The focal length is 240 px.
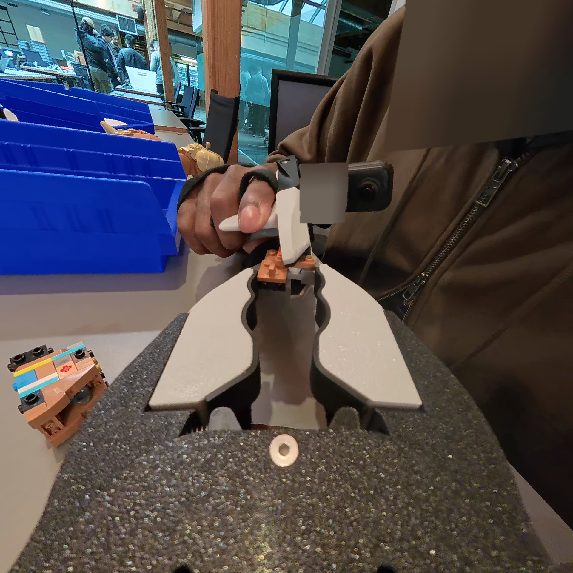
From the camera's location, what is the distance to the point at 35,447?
0.136 meters

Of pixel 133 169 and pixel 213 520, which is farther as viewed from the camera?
pixel 133 169

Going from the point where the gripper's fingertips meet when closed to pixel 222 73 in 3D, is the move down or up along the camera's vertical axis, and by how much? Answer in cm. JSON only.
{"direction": "up", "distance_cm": 120.8}

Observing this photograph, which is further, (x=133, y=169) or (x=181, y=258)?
(x=133, y=169)

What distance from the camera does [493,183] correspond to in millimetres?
194

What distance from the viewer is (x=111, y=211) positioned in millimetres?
212

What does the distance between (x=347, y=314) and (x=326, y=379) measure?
0.030 metres

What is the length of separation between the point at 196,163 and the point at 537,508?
0.606m

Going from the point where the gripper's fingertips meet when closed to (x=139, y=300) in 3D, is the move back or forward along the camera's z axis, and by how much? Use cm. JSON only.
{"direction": "forward", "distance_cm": 9.4}

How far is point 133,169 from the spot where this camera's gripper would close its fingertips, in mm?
358

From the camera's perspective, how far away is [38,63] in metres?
4.038

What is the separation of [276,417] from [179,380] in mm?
123

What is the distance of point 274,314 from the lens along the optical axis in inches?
9.90

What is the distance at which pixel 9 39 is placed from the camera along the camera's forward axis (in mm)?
3923

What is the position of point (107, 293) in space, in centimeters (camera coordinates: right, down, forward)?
(-17.7, 0.7, 23.8)

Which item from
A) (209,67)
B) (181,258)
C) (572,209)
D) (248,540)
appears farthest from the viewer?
(209,67)

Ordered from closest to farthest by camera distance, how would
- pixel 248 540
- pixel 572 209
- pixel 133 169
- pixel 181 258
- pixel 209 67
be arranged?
pixel 248 540
pixel 572 209
pixel 181 258
pixel 133 169
pixel 209 67

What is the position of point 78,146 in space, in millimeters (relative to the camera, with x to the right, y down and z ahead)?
(-288, -195, 333)

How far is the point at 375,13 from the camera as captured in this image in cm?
347.0

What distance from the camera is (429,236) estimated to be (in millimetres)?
237

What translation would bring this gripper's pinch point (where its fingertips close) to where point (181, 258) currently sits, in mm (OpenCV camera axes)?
(-132, -25, 160)

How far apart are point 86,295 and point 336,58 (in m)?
5.870

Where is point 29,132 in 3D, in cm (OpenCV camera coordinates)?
(-33.7, -20.1, 31.5)

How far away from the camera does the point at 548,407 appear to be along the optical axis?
174mm

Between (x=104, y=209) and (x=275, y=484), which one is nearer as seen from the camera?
(x=275, y=484)

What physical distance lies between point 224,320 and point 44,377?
0.128m

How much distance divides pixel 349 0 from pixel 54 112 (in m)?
4.538
